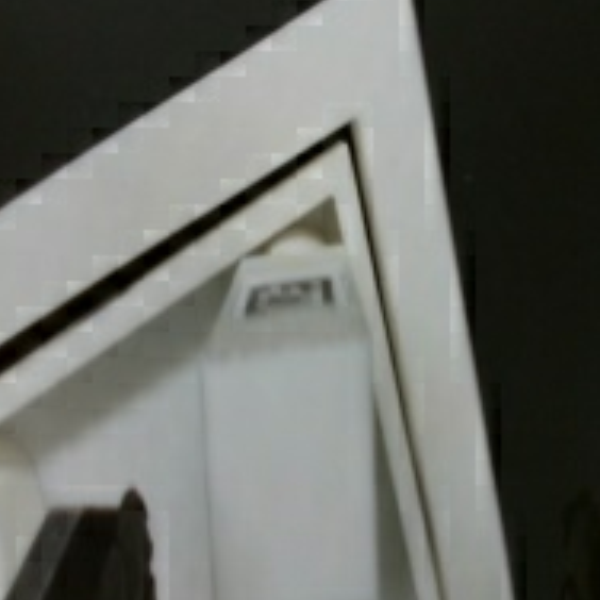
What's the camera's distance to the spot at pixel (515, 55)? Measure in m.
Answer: About 0.162 meters
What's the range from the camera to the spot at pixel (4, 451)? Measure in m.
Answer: About 0.172 meters
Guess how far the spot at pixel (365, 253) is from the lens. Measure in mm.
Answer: About 141 millimeters
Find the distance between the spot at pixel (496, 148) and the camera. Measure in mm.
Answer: About 165 millimeters
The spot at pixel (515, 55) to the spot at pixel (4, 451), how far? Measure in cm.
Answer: About 18.3 centimeters
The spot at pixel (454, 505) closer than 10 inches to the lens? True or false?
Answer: True
